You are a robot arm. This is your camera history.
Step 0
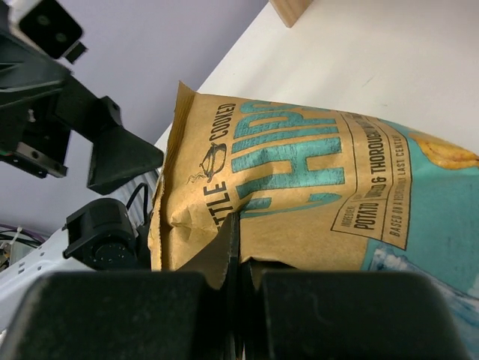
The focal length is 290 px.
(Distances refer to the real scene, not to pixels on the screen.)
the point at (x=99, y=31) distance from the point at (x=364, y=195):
56.7 cm.
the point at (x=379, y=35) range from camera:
38.4 cm.
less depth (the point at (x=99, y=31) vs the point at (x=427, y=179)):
The point at (x=427, y=179).
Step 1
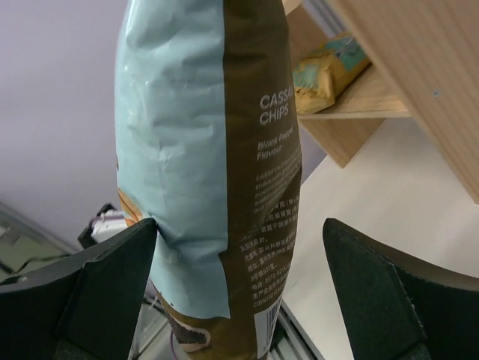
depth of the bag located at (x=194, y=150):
11.7 cm.
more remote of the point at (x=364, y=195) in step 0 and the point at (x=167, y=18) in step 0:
The point at (x=167, y=18) in step 0.
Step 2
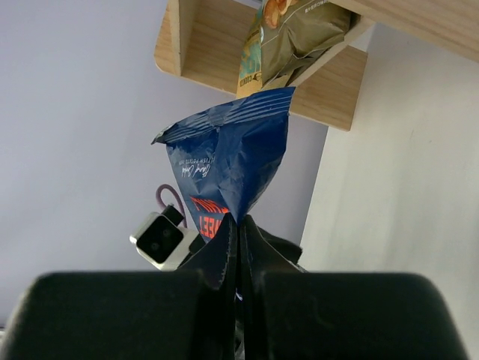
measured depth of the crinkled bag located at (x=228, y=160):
13.8 cm.
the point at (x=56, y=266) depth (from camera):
73.5 cm.
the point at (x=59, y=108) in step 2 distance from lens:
72.9 cm.
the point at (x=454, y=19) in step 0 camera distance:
32.9 cm.
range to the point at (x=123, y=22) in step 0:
52.4 cm.
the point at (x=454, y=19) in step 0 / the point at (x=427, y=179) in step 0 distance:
32.5 cm.
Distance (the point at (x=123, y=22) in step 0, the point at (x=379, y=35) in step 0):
43.1 cm.
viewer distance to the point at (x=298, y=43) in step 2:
36.7 cm.
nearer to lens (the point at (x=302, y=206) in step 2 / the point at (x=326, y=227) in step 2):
The point at (x=326, y=227) in step 2.
